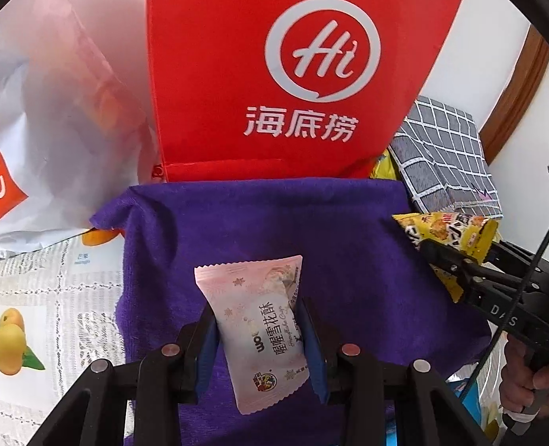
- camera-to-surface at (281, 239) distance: 22 cm
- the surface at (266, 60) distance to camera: 13 cm
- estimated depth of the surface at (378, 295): 20 cm
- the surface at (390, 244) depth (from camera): 24 cm
